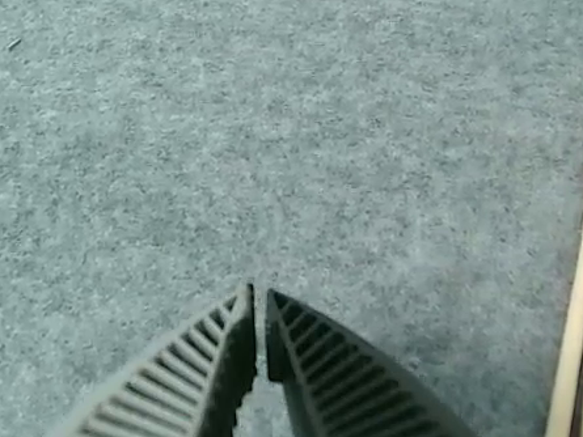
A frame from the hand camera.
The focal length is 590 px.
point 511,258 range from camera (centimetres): 17.3
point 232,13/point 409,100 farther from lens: point 232,13
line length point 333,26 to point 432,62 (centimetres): 4.3
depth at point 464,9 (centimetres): 21.8
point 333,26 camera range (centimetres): 22.8
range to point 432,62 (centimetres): 21.0
